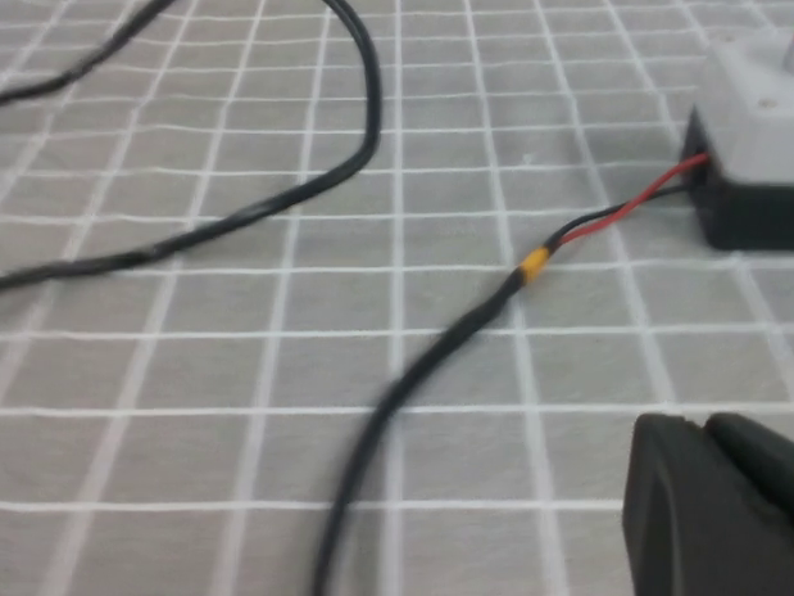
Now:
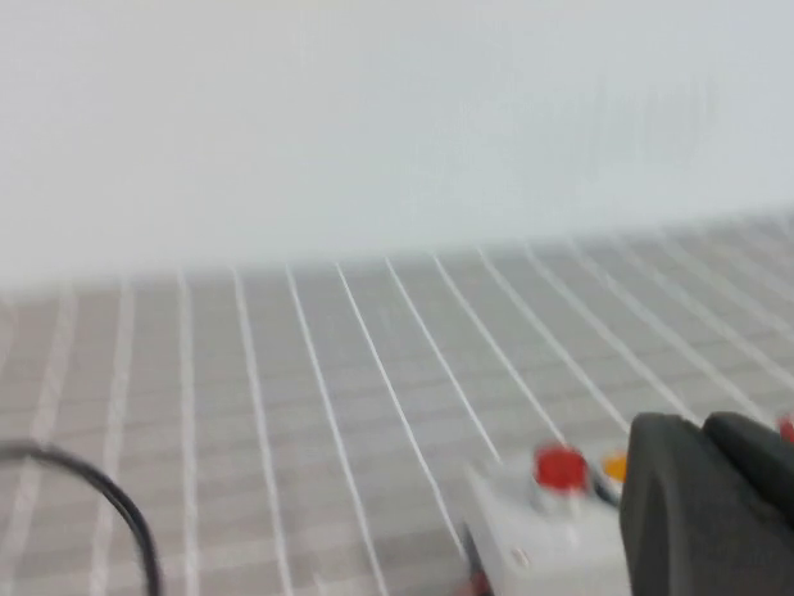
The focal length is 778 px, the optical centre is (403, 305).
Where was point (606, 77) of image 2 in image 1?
out of view
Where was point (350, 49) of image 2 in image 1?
out of view
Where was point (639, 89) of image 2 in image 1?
out of view
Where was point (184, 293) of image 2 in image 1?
out of view
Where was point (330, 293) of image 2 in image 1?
out of view
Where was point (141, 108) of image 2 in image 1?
out of view
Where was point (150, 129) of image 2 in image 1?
out of view
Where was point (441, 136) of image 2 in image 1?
out of view
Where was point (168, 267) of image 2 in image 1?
out of view
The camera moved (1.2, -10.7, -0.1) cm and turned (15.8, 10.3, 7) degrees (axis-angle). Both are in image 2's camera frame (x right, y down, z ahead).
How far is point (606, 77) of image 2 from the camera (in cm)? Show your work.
Match in image 1: out of view, so can't triangulate
Depth ≈ 66.2 cm
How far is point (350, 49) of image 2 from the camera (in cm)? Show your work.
Match in image 1: out of view, so can't triangulate
Depth ≈ 61.4 cm
